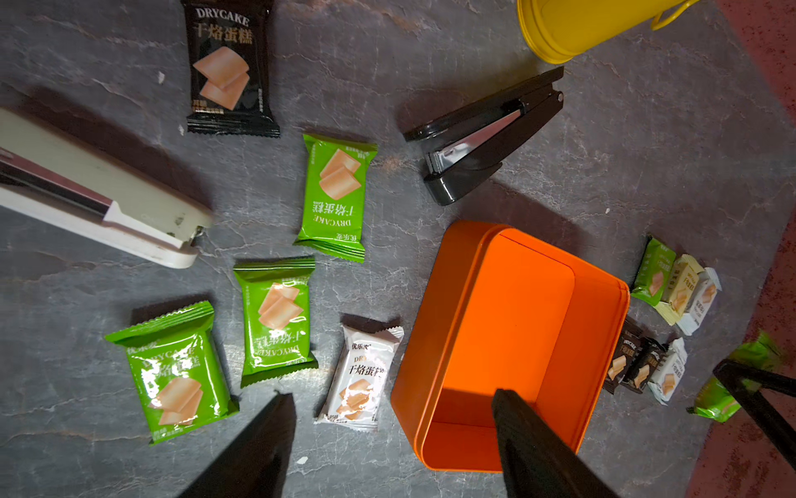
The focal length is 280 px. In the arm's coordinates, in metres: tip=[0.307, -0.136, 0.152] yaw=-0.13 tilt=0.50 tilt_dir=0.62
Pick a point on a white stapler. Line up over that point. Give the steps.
White stapler: pixel (64, 184)
Spot straight below the gripper: (330, 290)
Gap right in the picture: about -0.137 m
Gap up in the picture: about 0.074 m
Picture right, in the arm's axes = (cos(yaw), sin(yaw)) = (cos(-0.13), sin(-0.13)) = (0.992, -0.130)
Picture up, in the arm's axes = (-sin(yaw), cos(yaw)) = (0.130, 0.992)
Move = gap right * picture right + gap up * picture up = -0.137 * (0.992, -0.130) + 0.074 * (0.130, 0.992) = (-0.126, 0.091) m
Goal = tip + move = (0.307, -0.136) + (-0.126, 0.091) = (0.181, -0.045) m
Length of the move = sqrt((-0.126)^2 + 0.091^2) = 0.155 m
Lined up before moving (within 0.02 m)? 0.155 >= 0.02, so no
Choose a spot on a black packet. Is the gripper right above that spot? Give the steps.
Black packet: pixel (228, 23)
Spot straight below the gripper: (330, 290)
Gap right in the picture: about -0.058 m
Gap up in the picture: about 0.164 m
Picture right, in the arm's axes = (cos(yaw), sin(yaw)) = (cos(-0.13), sin(-0.13)) = (0.992, -0.130)
Picture up, in the arm's axes = (-sin(yaw), cos(yaw)) = (0.130, 0.992)
Move = gap right * picture right + gap up * picture up = -0.058 * (0.992, -0.130) + 0.164 * (0.130, 0.992) = (-0.036, 0.170) m
Goal = tip + move = (0.307, -0.136) + (-0.036, 0.170) = (0.271, 0.034) m
Length of the move = sqrt((-0.036)^2 + 0.170^2) = 0.174 m
Lined up (within 0.02 m)? 0.174 >= 0.02, so no
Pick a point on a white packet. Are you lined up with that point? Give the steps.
White packet: pixel (349, 408)
Spot straight below the gripper: (330, 290)
Gap right in the picture: about 0.011 m
Gap up in the picture: about -0.090 m
Picture right, in the arm's axes = (cos(yaw), sin(yaw)) = (cos(-0.13), sin(-0.13)) = (0.992, -0.130)
Picture up, in the arm's axes = (-sin(yaw), cos(yaw)) = (0.130, 0.992)
Move = gap right * picture right + gap up * picture up = 0.011 * (0.992, -0.130) + (-0.090) * (0.130, 0.992) = (-0.001, -0.091) m
Goal = tip + move = (0.307, -0.136) + (-0.001, -0.091) = (0.306, -0.227) m
Length of the move = sqrt((-0.001)^2 + (-0.091)^2) = 0.091 m
Lined up (within 0.02 m)? 0.091 >= 0.02, so no
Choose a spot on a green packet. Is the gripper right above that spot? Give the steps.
Green packet: pixel (178, 376)
Spot straight below the gripper: (330, 290)
Gap right in the picture: about -0.101 m
Gap up in the picture: about -0.039 m
Picture right, in the arm's axes = (cos(yaw), sin(yaw)) = (cos(-0.13), sin(-0.13)) = (0.992, -0.130)
Picture up, in the arm's axes = (-sin(yaw), cos(yaw)) = (0.130, 0.992)
Move = gap right * picture right + gap up * picture up = -0.101 * (0.992, -0.130) + (-0.039) * (0.130, 0.992) = (-0.105, -0.026) m
Goal = tip + move = (0.307, -0.136) + (-0.105, -0.026) = (0.202, -0.162) m
Length of the move = sqrt((-0.105)^2 + (-0.026)^2) = 0.108 m
Lined up (within 0.02 m)? 0.108 >= 0.02, so no
